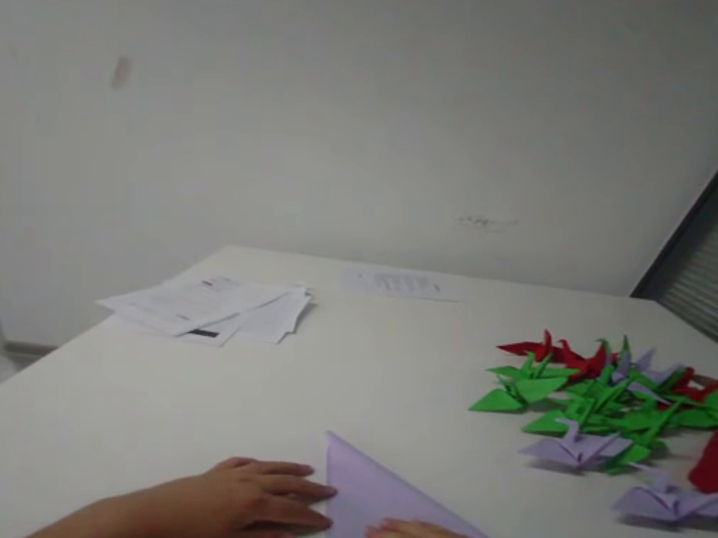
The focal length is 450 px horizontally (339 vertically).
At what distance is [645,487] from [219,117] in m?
1.323

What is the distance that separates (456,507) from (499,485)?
2.93 inches

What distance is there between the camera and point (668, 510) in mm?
408

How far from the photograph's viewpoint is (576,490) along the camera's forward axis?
1.432 feet

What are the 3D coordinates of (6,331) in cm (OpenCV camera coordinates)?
(-116.3, 28.0, 141.2)

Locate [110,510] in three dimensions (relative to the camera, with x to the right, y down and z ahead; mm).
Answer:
(-175, 225, 274)

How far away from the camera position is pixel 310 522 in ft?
1.138

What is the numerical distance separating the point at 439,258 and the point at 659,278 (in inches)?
22.49

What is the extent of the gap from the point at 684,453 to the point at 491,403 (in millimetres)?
240

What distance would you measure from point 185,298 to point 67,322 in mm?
883

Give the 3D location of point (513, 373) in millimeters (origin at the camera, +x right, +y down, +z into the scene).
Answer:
(228, 206, 641)

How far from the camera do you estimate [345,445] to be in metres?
0.459

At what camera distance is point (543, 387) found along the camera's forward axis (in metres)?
0.592

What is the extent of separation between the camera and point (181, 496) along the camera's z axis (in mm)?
305

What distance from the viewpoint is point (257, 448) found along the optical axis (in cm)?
43.3

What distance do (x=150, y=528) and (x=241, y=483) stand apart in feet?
0.272

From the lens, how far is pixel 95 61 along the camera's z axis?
1.137 metres

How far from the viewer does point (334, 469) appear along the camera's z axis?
427mm
